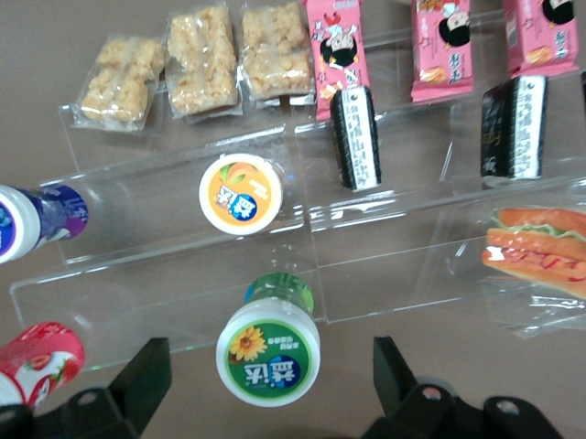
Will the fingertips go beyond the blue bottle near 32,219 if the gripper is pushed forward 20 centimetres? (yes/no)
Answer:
Yes
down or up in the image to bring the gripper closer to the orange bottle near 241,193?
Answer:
up
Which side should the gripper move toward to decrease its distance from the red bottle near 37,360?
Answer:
left
